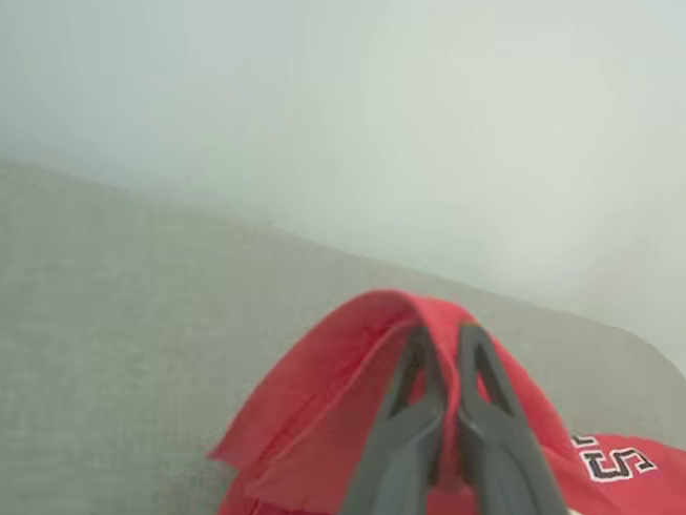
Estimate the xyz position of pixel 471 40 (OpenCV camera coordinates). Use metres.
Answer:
(0.125, -0.211, 0.496)

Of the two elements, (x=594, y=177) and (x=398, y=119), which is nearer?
(x=398, y=119)

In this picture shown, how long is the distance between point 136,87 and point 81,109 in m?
0.049

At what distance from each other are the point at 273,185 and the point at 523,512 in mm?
513

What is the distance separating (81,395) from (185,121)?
1.040ft

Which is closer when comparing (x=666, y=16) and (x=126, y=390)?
(x=126, y=390)

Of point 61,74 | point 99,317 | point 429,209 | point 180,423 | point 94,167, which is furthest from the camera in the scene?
point 429,209

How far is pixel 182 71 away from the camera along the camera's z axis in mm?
471

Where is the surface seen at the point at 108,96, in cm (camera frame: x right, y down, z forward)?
(-19.4, -13.5, 47.4)

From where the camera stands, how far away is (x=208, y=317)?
0.319 m

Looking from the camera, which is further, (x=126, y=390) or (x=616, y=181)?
(x=616, y=181)

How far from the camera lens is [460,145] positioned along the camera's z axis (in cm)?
56.4

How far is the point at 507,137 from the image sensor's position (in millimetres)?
568

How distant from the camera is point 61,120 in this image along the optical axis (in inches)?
18.88

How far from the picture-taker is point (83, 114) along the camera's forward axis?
47.9 cm

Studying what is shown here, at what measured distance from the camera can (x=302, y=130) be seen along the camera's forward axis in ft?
1.714

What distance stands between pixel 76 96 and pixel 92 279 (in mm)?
237

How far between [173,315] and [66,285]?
0.054 meters

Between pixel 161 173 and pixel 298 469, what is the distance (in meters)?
0.435

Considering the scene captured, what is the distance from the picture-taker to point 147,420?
243mm

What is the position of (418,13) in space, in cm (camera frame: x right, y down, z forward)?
(7.0, -22.2, 47.3)

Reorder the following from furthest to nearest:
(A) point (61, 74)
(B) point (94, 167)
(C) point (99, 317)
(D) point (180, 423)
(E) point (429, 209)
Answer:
1. (E) point (429, 209)
2. (B) point (94, 167)
3. (A) point (61, 74)
4. (C) point (99, 317)
5. (D) point (180, 423)

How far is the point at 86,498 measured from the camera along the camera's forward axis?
0.206 metres
